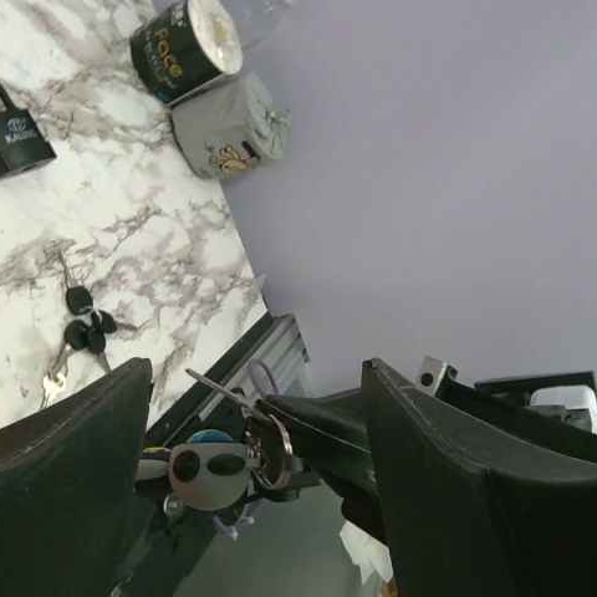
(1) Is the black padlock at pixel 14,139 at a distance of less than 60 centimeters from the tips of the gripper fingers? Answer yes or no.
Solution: Yes.
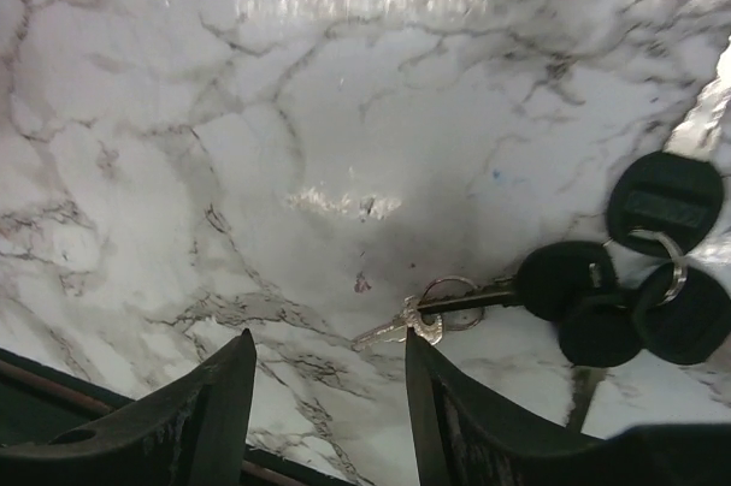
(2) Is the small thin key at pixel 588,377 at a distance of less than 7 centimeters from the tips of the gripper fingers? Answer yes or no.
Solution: No.
